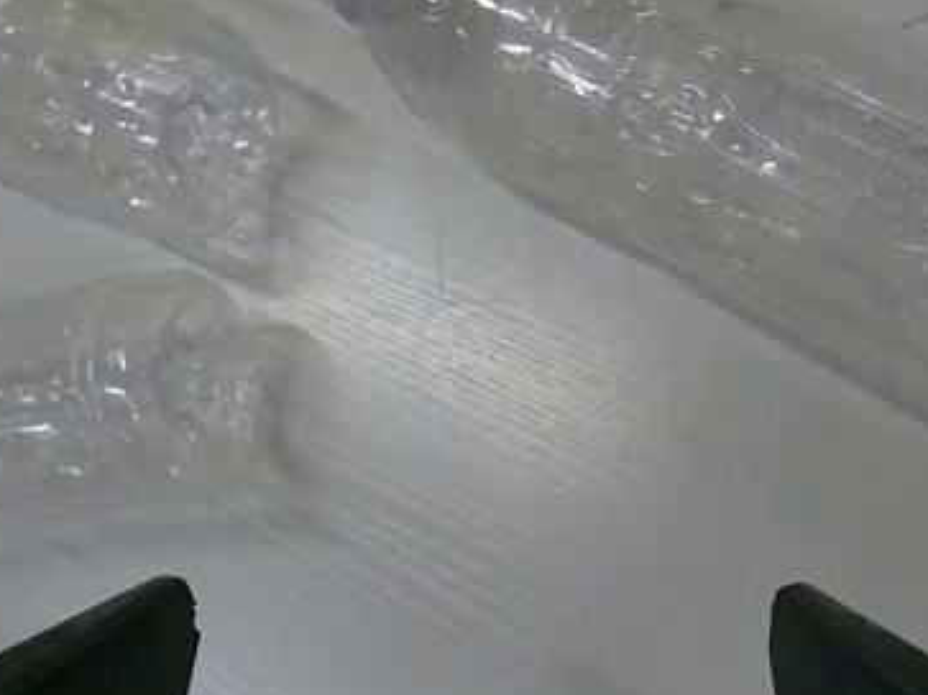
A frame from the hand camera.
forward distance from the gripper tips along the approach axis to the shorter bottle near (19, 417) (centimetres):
9.8
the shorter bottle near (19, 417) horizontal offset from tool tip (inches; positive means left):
4.9
